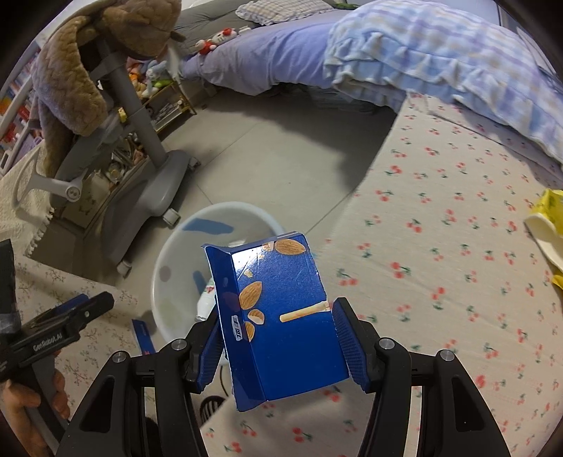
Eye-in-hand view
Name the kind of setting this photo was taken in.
A bedroom or similar home room
The surface at [172, 176] — depth, in cm? Round it.
74
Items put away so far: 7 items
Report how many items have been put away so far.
7 items have been put away so far.
Tell me the distance between the blue almond-print box at pixel [282, 316] and the surface at [140, 362]. Report lengths in cm. Round it.
7
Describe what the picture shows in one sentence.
A black gripper holds a blue box printed with almonds above a white bin, beside a surface covered in floral cloth, with bedding and a tiled floor in the background.
Compared with the blue almond-print box at pixel [282, 316], is the surface at [144, 282] farther from the camera? Reply YES or NO.
YES
From this vantage point, how far off is the surface at [140, 362], in cm? Round it.
6
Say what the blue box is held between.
The blue box is held between the black fingers of the gripper.
